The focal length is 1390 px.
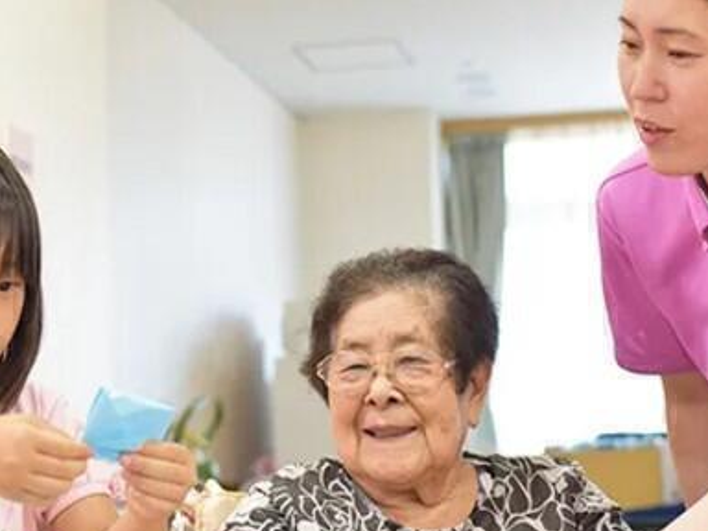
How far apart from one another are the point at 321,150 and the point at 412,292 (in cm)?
652

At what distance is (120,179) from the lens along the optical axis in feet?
16.6

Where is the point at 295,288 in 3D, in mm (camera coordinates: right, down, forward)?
(-329, 131, 7895)

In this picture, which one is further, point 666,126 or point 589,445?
point 589,445

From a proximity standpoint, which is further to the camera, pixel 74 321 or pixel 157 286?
pixel 157 286

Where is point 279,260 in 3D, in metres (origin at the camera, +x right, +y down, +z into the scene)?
(-0.40, -0.02, 7.49)

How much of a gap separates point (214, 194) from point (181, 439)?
4.89 ft

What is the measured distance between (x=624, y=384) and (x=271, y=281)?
7.36ft

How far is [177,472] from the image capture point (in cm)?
119

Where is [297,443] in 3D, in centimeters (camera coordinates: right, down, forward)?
(-27, 85, 668)

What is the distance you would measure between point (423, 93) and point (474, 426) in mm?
6005

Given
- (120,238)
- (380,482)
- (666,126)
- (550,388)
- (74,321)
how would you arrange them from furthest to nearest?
(550,388) > (120,238) > (74,321) > (380,482) > (666,126)

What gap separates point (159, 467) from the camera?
3.86 ft

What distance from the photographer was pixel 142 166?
5.28 m

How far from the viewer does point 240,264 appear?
6705 millimetres

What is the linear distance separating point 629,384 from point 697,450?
6.65 m

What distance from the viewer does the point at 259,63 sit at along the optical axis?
6.74 metres

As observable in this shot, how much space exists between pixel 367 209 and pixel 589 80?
1487mm

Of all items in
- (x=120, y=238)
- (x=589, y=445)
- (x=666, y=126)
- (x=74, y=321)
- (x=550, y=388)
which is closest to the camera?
(x=666, y=126)

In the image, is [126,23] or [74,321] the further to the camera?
[126,23]

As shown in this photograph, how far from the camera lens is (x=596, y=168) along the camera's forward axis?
27.1ft

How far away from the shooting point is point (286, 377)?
6.73m

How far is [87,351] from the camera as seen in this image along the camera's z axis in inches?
127
